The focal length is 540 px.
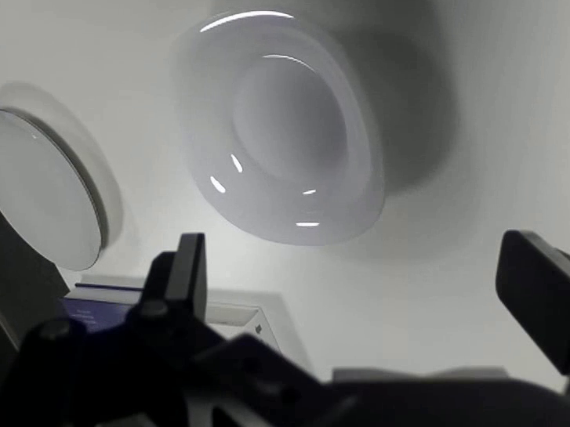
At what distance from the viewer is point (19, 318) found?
3324 mm

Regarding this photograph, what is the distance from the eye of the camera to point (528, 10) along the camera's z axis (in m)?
0.340

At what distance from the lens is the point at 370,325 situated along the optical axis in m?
0.560

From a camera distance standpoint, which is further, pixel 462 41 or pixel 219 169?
pixel 219 169

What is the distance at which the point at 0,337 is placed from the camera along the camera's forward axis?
3578 millimetres

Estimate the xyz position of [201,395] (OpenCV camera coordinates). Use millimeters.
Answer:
(-14, 31, 93)

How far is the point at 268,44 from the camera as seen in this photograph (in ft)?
1.419

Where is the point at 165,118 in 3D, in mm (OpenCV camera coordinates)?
(-126, -100, 556)

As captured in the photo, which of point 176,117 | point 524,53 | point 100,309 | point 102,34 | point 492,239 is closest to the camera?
point 524,53

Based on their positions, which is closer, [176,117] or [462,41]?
[462,41]

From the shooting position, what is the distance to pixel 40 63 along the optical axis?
24.27 inches

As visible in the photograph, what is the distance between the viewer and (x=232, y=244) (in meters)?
0.607

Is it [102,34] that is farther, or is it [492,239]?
[102,34]

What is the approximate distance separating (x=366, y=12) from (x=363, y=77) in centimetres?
4.9

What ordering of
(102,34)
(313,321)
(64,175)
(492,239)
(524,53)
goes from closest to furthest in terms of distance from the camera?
1. (524,53)
2. (492,239)
3. (102,34)
4. (313,321)
5. (64,175)

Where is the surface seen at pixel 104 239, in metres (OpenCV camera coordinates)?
(-0.256, 0.037, 0.748)

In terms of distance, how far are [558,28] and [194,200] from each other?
39.0 cm

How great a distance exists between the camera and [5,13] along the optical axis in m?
0.604

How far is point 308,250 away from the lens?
54.9cm

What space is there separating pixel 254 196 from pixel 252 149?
0.165ft

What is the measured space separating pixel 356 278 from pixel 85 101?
1.211 feet

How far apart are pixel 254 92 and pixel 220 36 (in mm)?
63

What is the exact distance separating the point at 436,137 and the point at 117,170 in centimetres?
39.7
